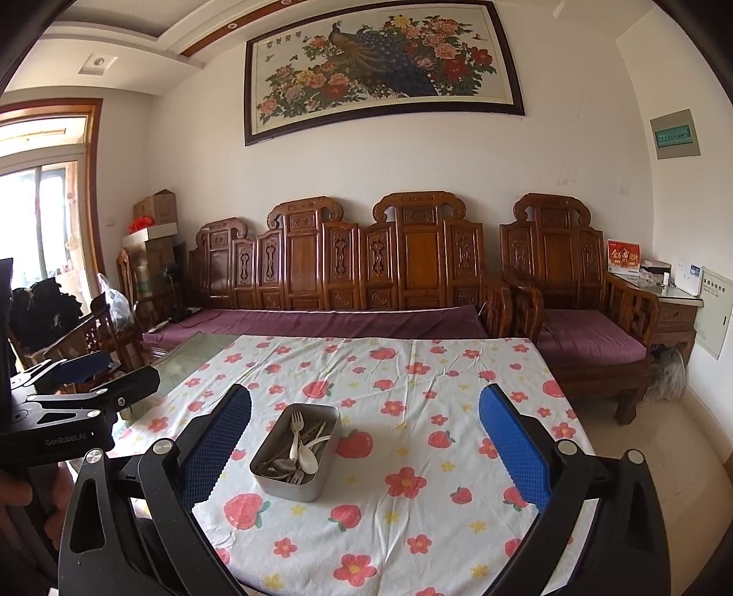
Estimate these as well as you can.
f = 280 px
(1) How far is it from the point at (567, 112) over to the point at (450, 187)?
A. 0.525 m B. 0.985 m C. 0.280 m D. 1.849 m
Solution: B.
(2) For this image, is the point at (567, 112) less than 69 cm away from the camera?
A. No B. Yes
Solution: A.
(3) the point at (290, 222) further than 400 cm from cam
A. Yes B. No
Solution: B.
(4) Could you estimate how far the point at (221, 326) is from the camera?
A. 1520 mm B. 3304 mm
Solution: A.
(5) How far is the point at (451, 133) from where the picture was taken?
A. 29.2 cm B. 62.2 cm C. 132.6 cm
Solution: C.
